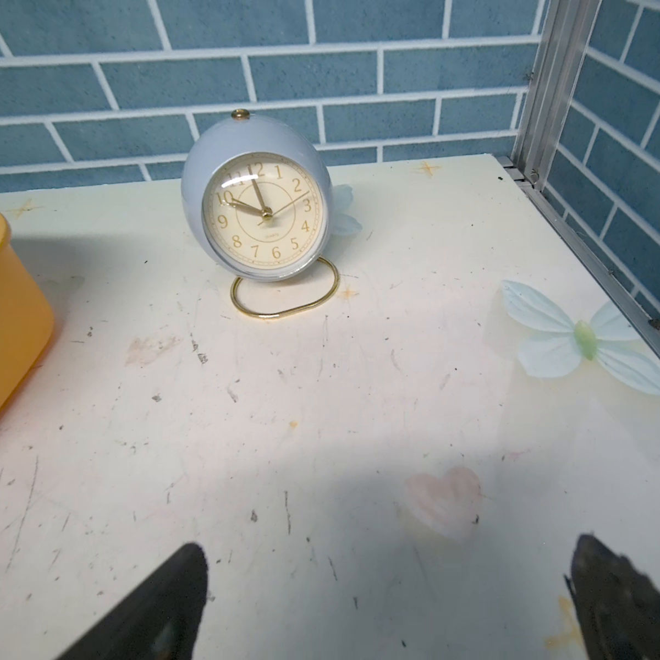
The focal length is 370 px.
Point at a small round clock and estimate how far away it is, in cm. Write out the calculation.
Position in the image: (258, 188)
Edge pixels: (198, 240), (319, 155)
Size in the image = sqrt((319 - 198)^2 + (240 - 155)^2) = 148 px
Real size ≈ 8.4 cm
Depth = focal length * real size / size in the image = 370 * 8.4 / 148 = 21.0 cm
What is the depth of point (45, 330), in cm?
23.0
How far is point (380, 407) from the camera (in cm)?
21.1
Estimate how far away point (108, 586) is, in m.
0.155
